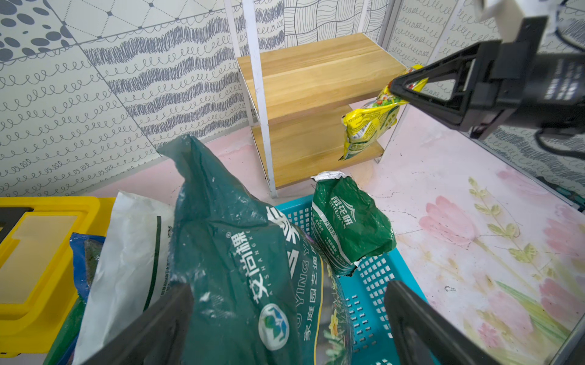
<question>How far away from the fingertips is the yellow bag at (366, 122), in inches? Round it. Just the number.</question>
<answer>9</answer>
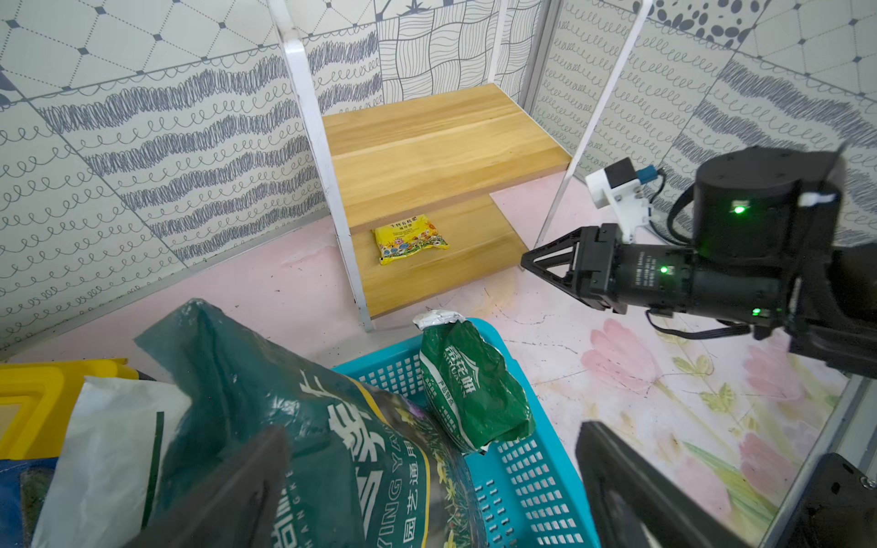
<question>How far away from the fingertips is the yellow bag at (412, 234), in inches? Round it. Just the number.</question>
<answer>16</answer>
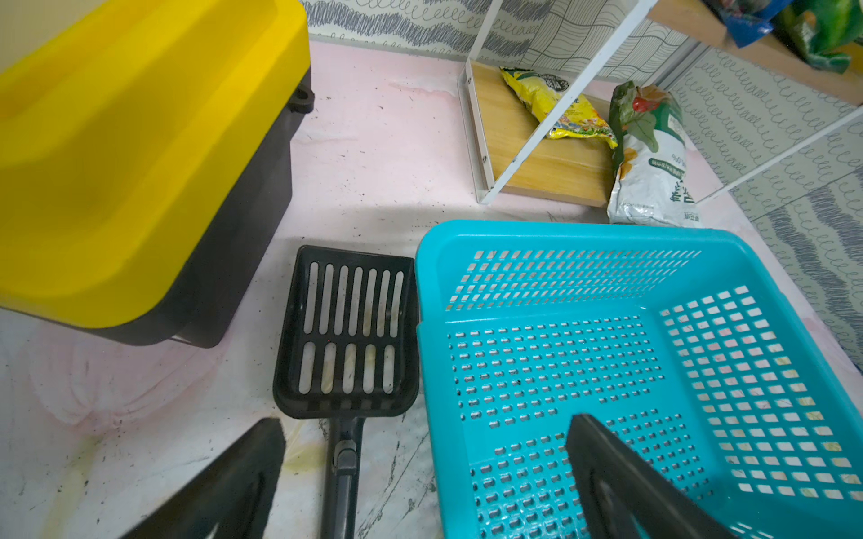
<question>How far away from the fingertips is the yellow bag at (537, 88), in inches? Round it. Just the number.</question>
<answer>16</answer>
